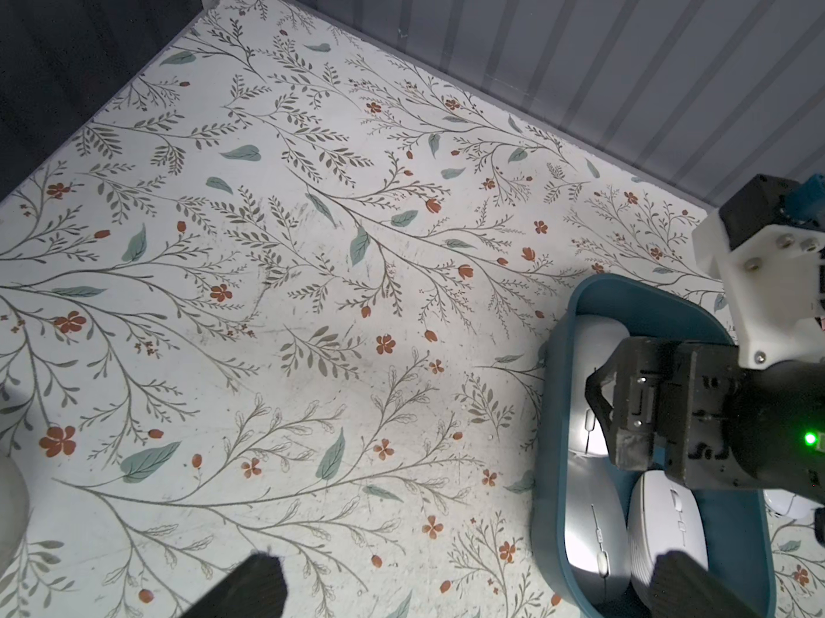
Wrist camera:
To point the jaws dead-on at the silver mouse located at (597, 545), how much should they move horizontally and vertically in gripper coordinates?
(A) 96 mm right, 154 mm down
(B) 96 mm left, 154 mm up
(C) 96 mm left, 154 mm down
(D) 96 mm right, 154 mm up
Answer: (A) 96 mm right, 154 mm down
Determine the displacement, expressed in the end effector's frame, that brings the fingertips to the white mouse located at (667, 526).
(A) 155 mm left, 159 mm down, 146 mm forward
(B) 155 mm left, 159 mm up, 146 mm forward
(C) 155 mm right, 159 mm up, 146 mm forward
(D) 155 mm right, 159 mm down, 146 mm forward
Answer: (D) 155 mm right, 159 mm down, 146 mm forward
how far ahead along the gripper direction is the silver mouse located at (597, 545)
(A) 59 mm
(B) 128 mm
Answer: (B) 128 mm
